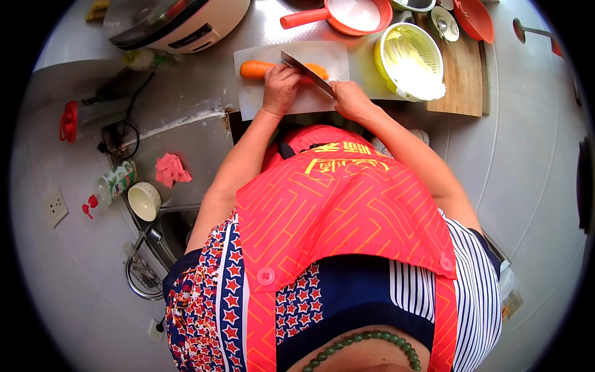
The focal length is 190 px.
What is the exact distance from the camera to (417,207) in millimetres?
166

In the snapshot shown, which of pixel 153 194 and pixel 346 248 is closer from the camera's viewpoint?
pixel 346 248

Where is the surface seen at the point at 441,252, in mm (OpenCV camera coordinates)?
(135, 65, 141)

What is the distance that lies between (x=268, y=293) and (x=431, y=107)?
25.58 inches

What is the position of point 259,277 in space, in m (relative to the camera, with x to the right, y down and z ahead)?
(-0.036, 0.079, 0.147)

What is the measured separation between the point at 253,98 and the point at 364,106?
0.280 meters

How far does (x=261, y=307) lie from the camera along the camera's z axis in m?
0.131

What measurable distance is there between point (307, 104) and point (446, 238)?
1.426ft

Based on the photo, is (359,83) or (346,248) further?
(359,83)

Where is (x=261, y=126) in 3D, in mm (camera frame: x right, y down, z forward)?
(-84, -122, 380)

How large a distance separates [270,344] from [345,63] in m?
0.556

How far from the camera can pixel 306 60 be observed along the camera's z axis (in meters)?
0.412

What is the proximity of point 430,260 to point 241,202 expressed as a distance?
20.0 cm

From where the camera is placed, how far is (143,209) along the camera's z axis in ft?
1.679

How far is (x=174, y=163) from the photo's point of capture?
47.5 cm

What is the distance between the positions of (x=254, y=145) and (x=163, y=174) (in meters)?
0.389

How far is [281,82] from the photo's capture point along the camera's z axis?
352 millimetres

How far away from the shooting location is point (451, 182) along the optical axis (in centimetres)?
25.6

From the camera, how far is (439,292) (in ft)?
0.388

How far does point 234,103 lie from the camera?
45.4 centimetres
